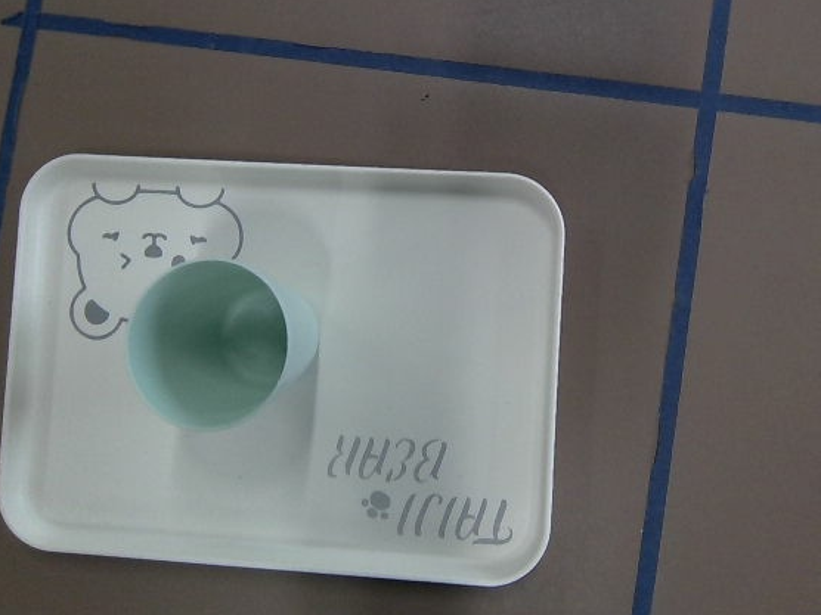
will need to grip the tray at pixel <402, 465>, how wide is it 311mm
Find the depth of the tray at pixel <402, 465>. 382mm
